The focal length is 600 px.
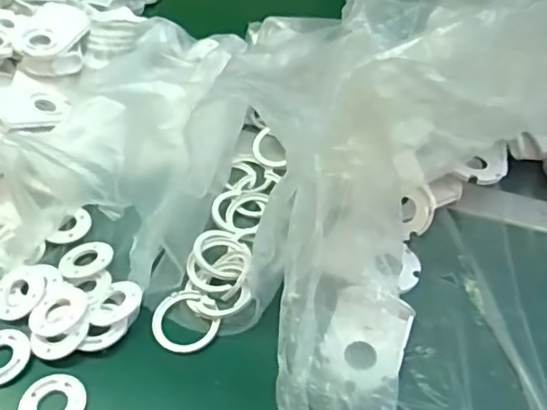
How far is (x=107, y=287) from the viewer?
0.486m

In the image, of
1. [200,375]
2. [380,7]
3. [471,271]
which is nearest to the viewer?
[200,375]

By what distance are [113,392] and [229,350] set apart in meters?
0.087

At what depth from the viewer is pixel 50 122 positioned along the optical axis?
58.7 cm

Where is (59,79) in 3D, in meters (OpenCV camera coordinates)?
(-0.225, -0.133, 0.638)

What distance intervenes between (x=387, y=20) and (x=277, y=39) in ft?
0.373

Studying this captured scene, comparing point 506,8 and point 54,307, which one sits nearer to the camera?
point 54,307

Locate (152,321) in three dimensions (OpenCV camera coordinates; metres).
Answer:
(-0.094, 0.090, 0.468)

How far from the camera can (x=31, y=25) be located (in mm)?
639

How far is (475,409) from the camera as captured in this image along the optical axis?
1.352 feet

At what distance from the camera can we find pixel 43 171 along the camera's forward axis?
1.433 ft

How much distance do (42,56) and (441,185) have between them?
0.418m

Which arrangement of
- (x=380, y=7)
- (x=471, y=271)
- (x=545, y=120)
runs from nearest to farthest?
(x=471, y=271) → (x=545, y=120) → (x=380, y=7)

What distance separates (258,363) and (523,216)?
0.931 feet

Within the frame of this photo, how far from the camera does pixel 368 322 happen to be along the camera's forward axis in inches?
17.90

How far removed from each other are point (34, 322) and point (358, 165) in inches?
10.81

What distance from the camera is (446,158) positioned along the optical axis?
1.758 feet

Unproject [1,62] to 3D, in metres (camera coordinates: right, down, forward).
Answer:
(-0.285, -0.150, 0.634)

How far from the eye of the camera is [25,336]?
454 millimetres

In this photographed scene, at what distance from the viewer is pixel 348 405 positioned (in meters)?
0.405

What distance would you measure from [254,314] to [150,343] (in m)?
0.081

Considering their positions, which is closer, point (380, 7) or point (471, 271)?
point (471, 271)

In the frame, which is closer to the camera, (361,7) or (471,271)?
(471,271)
